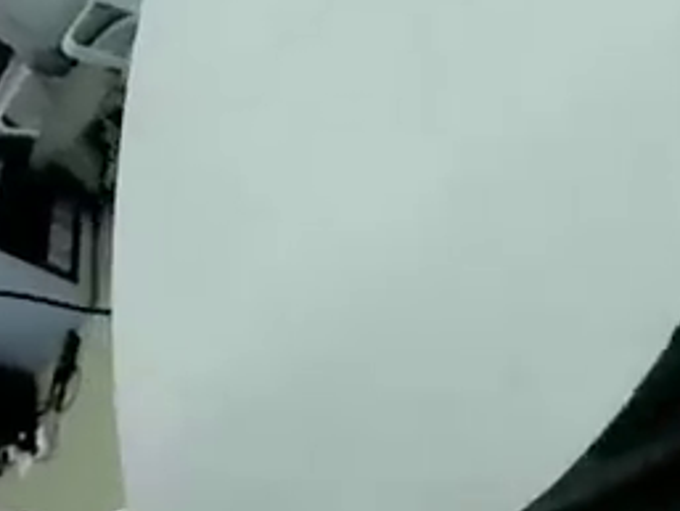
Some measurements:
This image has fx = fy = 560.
**What is the true 3D distance from the smooth white table @ (445, 123) to the spot at (165, 467)?**
That's roughly 19.2 centimetres.

**Can you see whether the spot at (236, 281) or the smooth white table @ (445, 123) is farther from the camera?**
Looks like the spot at (236, 281).

**What is the true 3D distance from the spot at (533, 281) to the spot at (490, 430)?**
4.8 centimetres or so.

